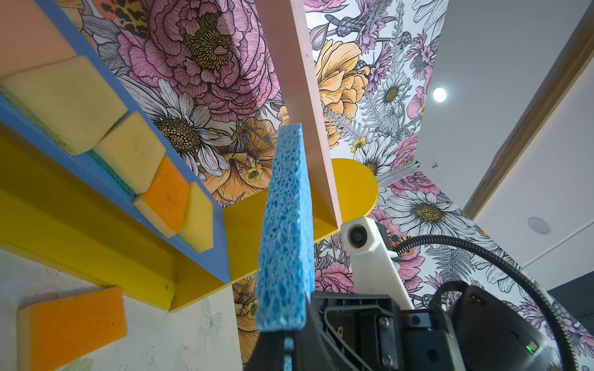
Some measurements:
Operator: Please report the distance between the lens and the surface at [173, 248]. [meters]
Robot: 0.520 m.
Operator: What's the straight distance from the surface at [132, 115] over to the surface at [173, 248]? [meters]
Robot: 0.337 m.
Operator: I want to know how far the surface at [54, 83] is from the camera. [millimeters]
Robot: 196 mm.
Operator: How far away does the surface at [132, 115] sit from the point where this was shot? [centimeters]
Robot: 30.1 cm.
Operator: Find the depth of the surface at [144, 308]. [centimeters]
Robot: 38.9 cm.
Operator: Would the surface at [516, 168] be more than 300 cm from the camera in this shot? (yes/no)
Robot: No.
